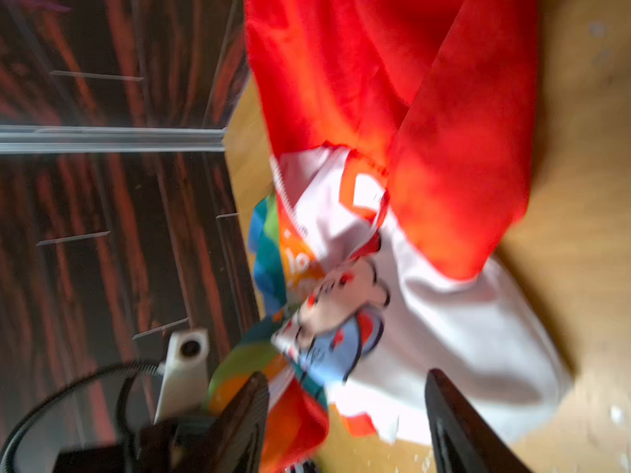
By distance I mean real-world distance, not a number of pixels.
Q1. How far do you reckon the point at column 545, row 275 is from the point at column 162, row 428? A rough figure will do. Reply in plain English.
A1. Roughly 33 cm.

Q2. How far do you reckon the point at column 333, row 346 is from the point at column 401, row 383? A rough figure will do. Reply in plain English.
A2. Roughly 5 cm.

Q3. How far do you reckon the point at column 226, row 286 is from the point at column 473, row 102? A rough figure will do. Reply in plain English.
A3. Roughly 74 cm.

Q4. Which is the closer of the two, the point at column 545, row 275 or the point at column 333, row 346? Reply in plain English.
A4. The point at column 545, row 275 sits closer.

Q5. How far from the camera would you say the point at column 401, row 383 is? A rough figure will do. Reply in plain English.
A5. About 16 cm.

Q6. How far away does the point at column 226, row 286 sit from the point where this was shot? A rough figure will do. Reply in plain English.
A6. It's about 76 cm away.

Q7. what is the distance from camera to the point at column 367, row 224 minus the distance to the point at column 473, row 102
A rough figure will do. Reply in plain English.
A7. Roughly 13 cm farther from the camera.

